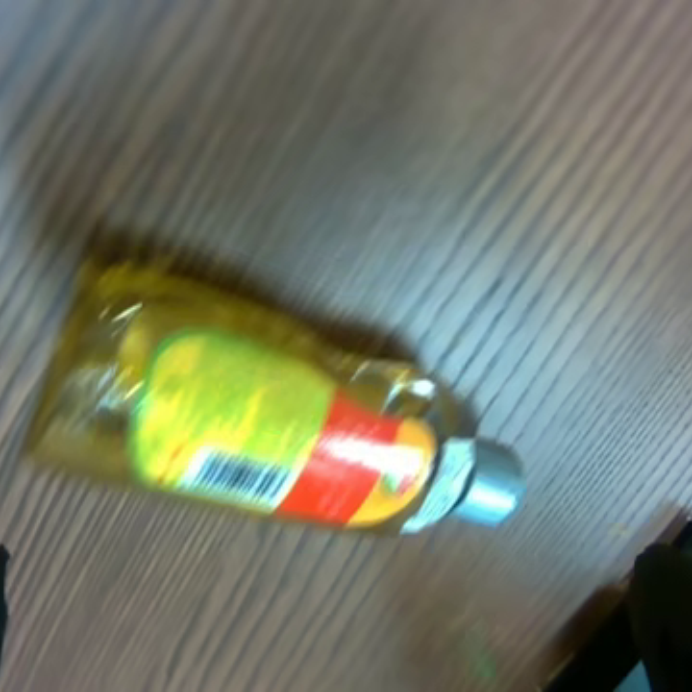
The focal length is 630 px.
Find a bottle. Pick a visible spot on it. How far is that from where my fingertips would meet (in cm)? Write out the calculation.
Where the fingertips would meet: at (335, 571), depth ≈ 9.5 cm
Bottle: at (208, 406), depth ≈ 16.8 cm
Ahead = object depth − fingertip depth = 16.8 − 9.5 = 7.3 cm
Right of the fingertips ≈ -3.4 cm
Down from the fingertips ≈ -1.8 cm
Distance = √(ahead² + right² + down²) = √(7.3² + (-3.4)² + (-1.8)²) = 8.3 cm
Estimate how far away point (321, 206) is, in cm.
19.9
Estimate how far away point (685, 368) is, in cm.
26.7
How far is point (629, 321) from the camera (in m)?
0.249
